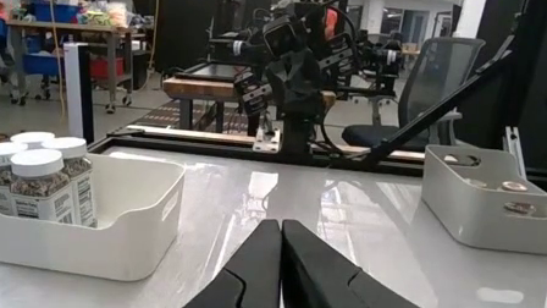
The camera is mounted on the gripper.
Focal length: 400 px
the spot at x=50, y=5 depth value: 390 centimeters
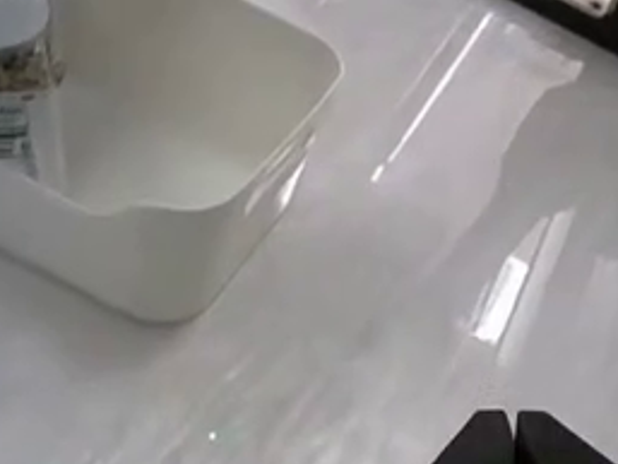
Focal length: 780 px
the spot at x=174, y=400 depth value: 32 centimeters
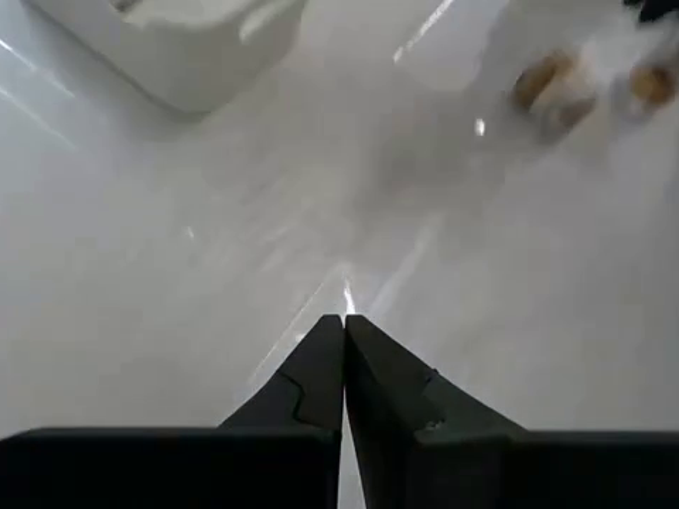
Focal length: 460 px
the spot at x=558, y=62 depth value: 35 centimeters
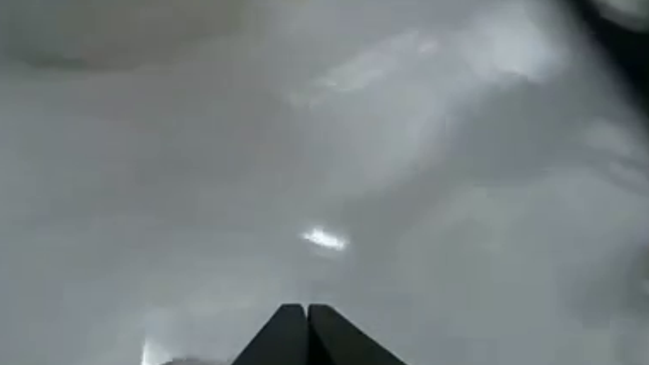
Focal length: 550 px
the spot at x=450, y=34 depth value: 31 centimeters
